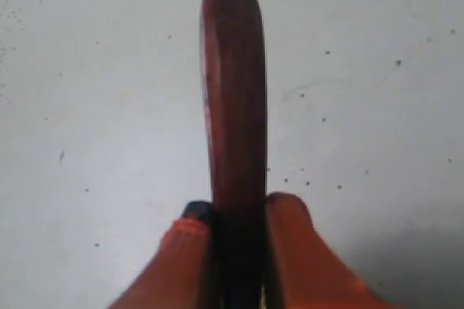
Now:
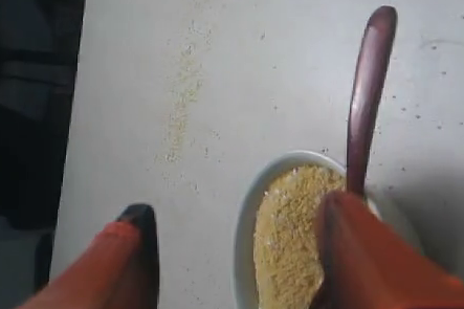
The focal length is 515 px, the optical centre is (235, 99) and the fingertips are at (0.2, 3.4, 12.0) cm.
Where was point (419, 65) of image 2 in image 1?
[290, 121]
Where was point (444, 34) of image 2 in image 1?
[310, 77]
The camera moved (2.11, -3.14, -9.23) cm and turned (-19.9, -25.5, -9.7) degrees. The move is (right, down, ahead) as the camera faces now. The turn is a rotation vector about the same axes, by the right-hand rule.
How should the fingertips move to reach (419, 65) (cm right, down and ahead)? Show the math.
Same point in image 1: (290, 121)
Lens distortion: small
With the camera's turn undone = (290, 121) rotated by (19.9, 25.5, 9.7) degrees = (574, -43)
Disparity in x = 574 − 419 = 155 px
Pixels from centre = 574 − 235 = 339 px
Depth = (focal length × move right − pixels from centre × move ahead) / disparity = (515 × 2.11 − 339 × (-9.23)) / 155 = (1086.65 − (-3128.97)) / 155 = 4215.62 / 155 = 27.2 cm
Right of the camera = (x − centre x) × depth / focal length = (419 − 235) × 27.2 / 515 = 9.7 cm
Down from the camera = (y − centre y) × depth / focal length = (65 − 99) × 27.2 / 515 = -1.8 cm
From the fingertips = (right, down, depth) − fingertips = (9.7, -1.8, 27.2) − (0.2, 3.4, 12.0) = (9.5, -5.2, 15.2) cm
Between the fingers? no
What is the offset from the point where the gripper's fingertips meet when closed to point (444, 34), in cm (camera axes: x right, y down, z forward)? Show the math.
Same point in image 1: (310, 77)
Lens distortion: small
With the camera's turn undone = (310, 77) rotated by (19.9, 25.5, 9.7) degrees = (623, -99)
Disparity in x = 623 − 444 = 179 px
Pixels from centre = 623 − 235 = 388 px
Depth = (focal length × move right − pixels from centre × move ahead) / disparity = (515 × 2.11 − 388 × (-9.23)) / 179 = (1086.65 − (-3581.24)) / 179 = 4667.89 / 179 = 26.1 cm
Right of the camera = (x − centre x) × depth / focal length = (444 − 235) × 26.1 / 515 = 10.6 cm
Down from the camera = (y − centre y) × depth / focal length = (34 − 99) × 26.1 / 515 = -3.3 cm
From the fingertips = (right, down, depth) − fingertips = (10.6, -3.3, 26.1) − (0.2, 3.4, 12.0) = (10.4, -6.7, 14.1) cm
Between the fingers? no
